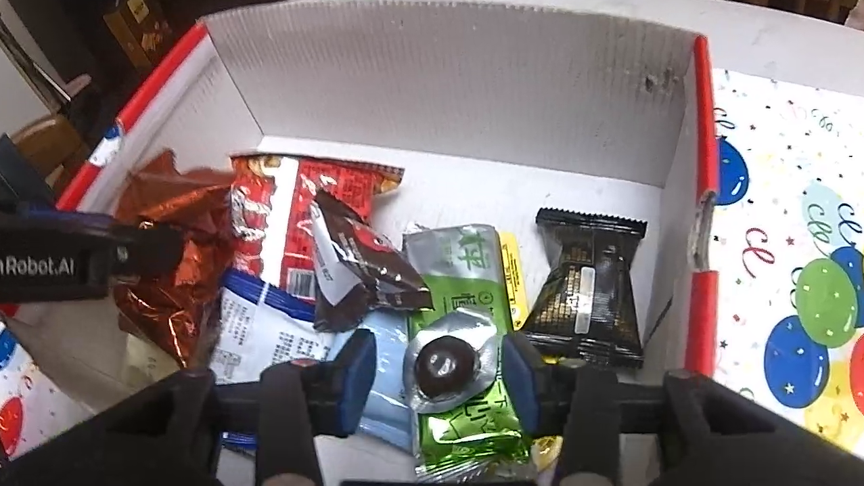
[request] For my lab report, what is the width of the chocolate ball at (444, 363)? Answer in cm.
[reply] 2.5 cm
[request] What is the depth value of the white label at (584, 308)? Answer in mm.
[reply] 212 mm
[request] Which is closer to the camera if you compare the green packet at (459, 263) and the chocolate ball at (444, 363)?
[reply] the chocolate ball
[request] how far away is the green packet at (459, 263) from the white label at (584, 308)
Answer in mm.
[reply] 59 mm
